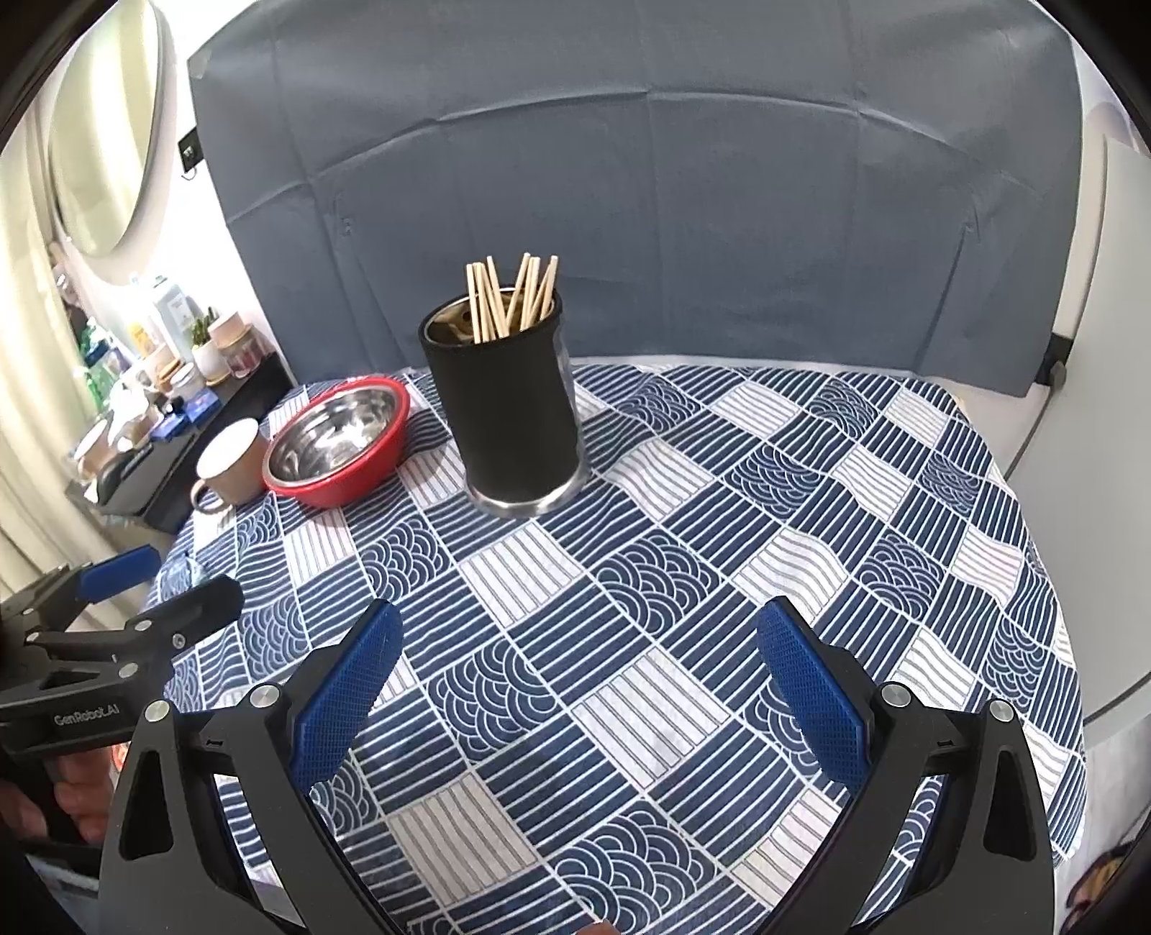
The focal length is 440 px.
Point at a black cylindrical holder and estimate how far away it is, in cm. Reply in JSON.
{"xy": [509, 390], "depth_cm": 29.5}
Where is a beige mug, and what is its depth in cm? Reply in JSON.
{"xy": [229, 465], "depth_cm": 38.1}
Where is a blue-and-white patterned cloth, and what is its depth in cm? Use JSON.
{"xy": [581, 744], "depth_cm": 23.8}
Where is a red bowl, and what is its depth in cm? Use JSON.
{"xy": [293, 462], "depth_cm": 41.3}
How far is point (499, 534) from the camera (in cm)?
36.2
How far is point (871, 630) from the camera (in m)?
0.25
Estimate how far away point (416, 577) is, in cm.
34.1
